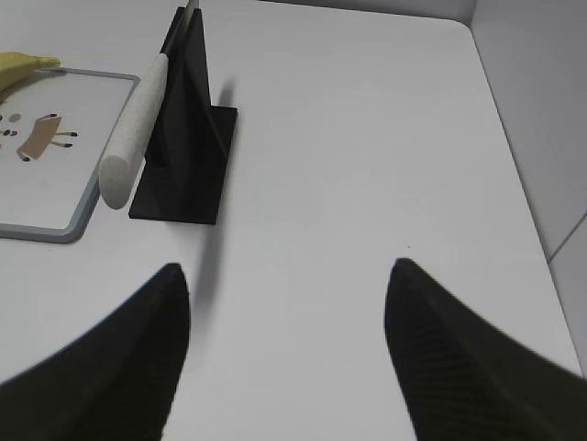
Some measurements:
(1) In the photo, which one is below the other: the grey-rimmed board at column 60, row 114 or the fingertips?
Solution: the fingertips
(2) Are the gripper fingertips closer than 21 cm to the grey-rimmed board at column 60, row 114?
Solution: nope
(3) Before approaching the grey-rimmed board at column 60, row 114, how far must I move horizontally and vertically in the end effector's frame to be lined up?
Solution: left 23.0 cm; down 3.7 cm
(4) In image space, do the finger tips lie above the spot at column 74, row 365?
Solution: yep
